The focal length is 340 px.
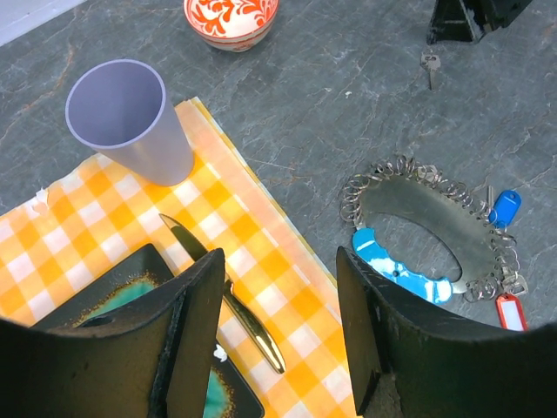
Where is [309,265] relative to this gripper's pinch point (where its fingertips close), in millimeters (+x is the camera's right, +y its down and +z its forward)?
(29, 40, 214)

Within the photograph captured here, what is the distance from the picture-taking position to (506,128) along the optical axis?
1.318ft

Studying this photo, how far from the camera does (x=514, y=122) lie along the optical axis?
403 millimetres

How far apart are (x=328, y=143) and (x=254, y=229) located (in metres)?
0.136

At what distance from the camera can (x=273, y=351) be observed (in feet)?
1.117

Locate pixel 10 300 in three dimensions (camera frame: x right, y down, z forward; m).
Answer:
(-0.299, 0.100, 0.371)

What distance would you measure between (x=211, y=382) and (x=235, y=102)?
31.9 centimetres

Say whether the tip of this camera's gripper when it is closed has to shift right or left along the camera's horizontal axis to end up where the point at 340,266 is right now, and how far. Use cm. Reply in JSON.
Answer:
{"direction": "right", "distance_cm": 2.5}

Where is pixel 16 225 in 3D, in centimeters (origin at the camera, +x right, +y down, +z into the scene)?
(-31.2, 1.9, 39.3)

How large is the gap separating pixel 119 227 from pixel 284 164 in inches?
7.94

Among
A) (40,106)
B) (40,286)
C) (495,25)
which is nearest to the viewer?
(495,25)

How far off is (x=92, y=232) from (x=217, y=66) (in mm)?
257

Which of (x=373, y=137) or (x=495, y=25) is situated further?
(x=373, y=137)

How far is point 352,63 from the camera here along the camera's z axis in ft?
1.436

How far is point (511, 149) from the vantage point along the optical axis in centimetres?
39.4

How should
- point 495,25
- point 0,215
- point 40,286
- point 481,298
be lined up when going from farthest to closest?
1. point 0,215
2. point 40,286
3. point 481,298
4. point 495,25

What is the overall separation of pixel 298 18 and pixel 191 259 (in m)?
0.349

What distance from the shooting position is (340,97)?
42.5cm

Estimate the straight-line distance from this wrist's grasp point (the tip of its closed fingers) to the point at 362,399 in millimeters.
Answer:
66

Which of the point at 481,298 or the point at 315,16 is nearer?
the point at 481,298

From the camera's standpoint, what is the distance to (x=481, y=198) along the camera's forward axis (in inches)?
14.94

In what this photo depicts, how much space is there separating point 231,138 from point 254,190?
7.7 cm

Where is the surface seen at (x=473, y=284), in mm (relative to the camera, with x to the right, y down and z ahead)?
(198, 78, 354)

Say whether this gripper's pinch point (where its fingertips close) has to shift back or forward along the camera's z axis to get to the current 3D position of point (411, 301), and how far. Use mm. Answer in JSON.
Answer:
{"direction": "back", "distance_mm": 61}

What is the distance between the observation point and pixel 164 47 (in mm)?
460

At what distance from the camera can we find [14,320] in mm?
367

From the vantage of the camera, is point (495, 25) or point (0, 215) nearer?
point (495, 25)
